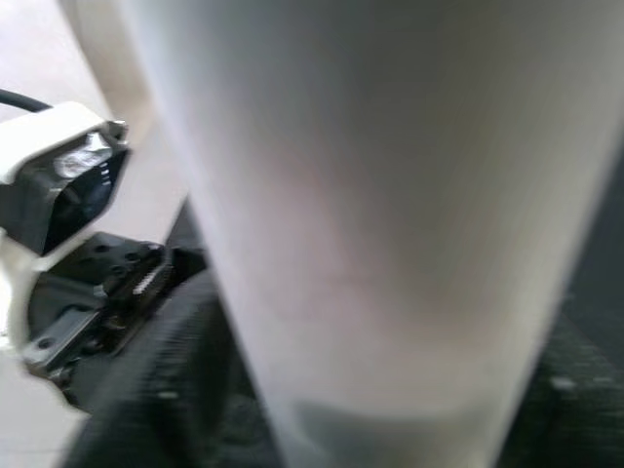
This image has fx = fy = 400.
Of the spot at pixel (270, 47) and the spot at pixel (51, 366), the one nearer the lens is the spot at pixel (270, 47).
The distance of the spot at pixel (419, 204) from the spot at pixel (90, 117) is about 14.8 centimeters.
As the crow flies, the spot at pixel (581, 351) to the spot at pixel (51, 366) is 15.3 centimeters.
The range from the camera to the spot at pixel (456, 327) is 5.5 centimeters.
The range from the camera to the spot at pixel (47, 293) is 14.6 centimeters.
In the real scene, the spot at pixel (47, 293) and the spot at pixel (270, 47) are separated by 14.9 centimeters, point to point.
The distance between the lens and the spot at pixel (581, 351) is 6.4 centimeters.
